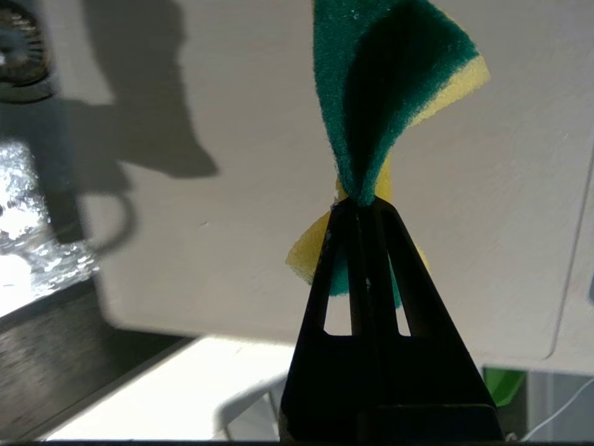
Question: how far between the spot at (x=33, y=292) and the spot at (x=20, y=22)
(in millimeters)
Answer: The distance is about 294 mm.

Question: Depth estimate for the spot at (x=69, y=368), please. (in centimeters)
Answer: Estimated at 36.2 cm.

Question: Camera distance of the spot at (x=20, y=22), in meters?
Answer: The spot at (x=20, y=22) sits about 0.462 m away.

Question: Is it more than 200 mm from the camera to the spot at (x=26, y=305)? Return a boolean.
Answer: true

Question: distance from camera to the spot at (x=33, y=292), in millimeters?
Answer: The spot at (x=33, y=292) sits about 467 mm away.

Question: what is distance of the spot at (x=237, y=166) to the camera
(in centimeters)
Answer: It's 25.3 cm away.

